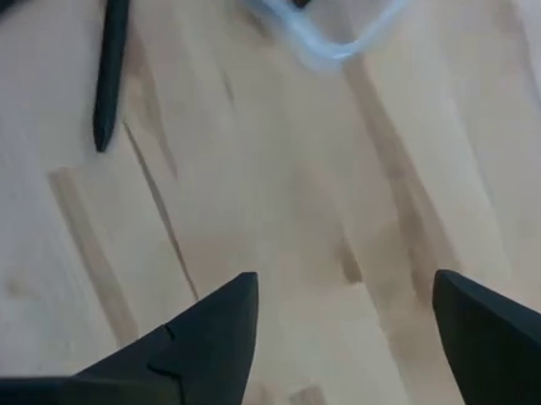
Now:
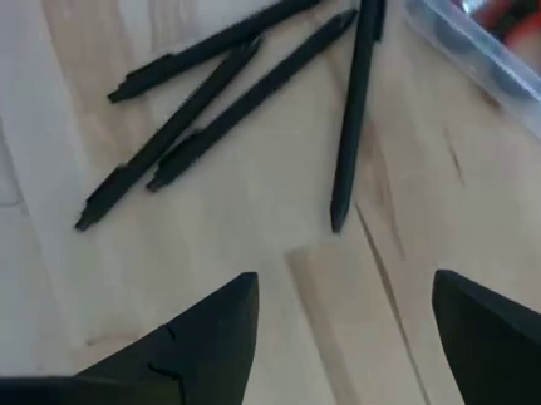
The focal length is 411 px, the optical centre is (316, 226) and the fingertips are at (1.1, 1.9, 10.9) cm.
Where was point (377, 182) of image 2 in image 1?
[145, 98]
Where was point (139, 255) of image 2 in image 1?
out of view
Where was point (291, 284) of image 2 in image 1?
[56, 207]
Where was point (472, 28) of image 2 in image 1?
out of view
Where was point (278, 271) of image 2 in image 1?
[42, 195]
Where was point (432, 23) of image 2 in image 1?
out of view
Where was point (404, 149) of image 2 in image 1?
[173, 67]
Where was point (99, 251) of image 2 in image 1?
out of view
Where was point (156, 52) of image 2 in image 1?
out of view
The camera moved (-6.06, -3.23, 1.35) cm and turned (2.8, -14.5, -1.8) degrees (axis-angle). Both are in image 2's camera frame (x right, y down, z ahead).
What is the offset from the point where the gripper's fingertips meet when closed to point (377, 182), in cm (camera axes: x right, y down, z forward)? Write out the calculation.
In image 1: (145, 98)
Lens distortion: small
With the camera's turn undone = (145, 98) rotated by (-2.8, 14.5, 1.8) degrees = (262, 124)
Shift in x = 262 − 377 = -115 px
Pixels from centre = 262 − 316 = -54 px
Depth = (focal length × move right − pixels from centre × move ahead) ÷ shift = (411 × (-6.06) − (-54) × 1.35) ÷ (-115) = (-2490.66 − (-72.9)) ÷ (-115) = -2417.76 ÷ (-115) = 21.0 cm
Right of the camera = (x − centre x) × depth ÷ focal length = (377 − 316) × 21.0 ÷ 411 = 3.1 cm
Down from the camera = (y − centre y) × depth ÷ focal length = (182 − 226) × 21.0 ÷ 411 = -2.2 cm
Offset = (right, down, depth) − fingertips = (3.1, -2.2, 21.0) − (1.1, 1.9, 10.9) = (2.0, -4.1, 10.1) cm
Between the fingers? no
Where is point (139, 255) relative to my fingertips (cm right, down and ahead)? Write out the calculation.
In image 1: out of view, so can't triangulate
Depth ≈ 21.9 cm
Right of the camera = (x − centre x) × depth ÷ focal length = (139 − 316) × 21.9 ÷ 411 = -9.4 cm
Down from the camera = (y − centre y) × depth ÷ focal length = (255 − 226) × 21.9 ÷ 411 = 1.5 cm
Offset = (right, down, depth) − fingertips = (-9.4, 1.5, 21.9) − (1.1, 1.9, 10.9) = (-10.5, -0.4, 11.0) cm
Between the fingers? no
